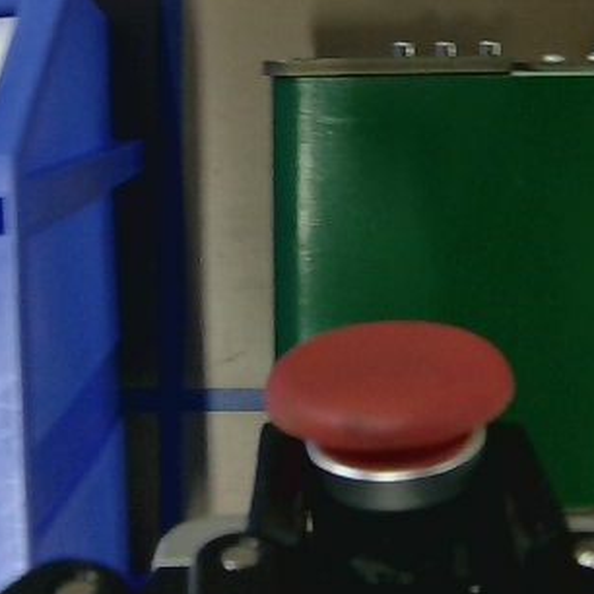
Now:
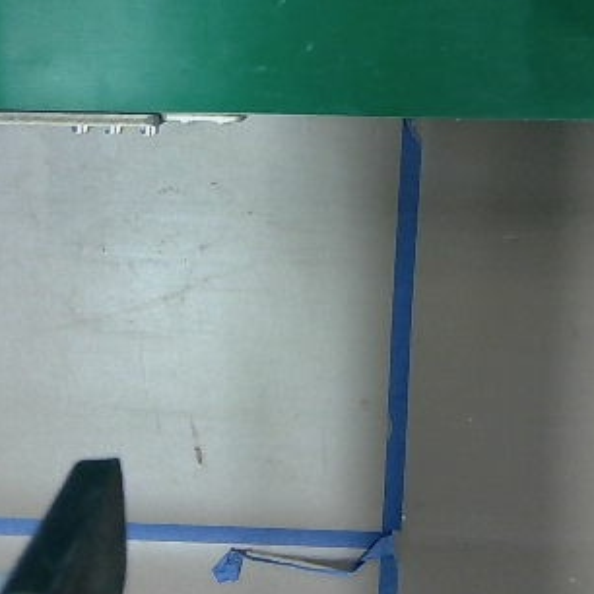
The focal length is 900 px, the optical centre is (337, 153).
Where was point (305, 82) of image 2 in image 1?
out of view
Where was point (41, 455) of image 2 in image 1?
out of view
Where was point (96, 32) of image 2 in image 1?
hidden
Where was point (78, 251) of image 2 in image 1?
hidden
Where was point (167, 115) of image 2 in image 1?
hidden
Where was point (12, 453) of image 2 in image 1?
out of view
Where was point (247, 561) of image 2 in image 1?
out of view
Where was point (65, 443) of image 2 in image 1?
out of view
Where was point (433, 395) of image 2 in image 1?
out of view
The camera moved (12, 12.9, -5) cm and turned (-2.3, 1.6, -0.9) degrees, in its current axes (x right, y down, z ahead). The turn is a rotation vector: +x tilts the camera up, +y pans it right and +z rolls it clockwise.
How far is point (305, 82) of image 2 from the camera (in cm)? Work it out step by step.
Same point in image 1: out of view, so can't triangulate
Depth ≈ 36.6 cm
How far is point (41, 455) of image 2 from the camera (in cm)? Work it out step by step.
Same point in image 1: out of view, so can't triangulate
Depth ≈ 46.9 cm
